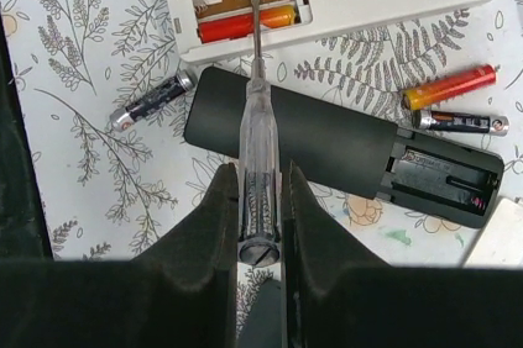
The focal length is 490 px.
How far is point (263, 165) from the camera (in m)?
0.127
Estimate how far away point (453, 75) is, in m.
0.232
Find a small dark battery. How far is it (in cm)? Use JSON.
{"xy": [182, 82], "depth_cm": 22.6}
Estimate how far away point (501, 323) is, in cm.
3.2
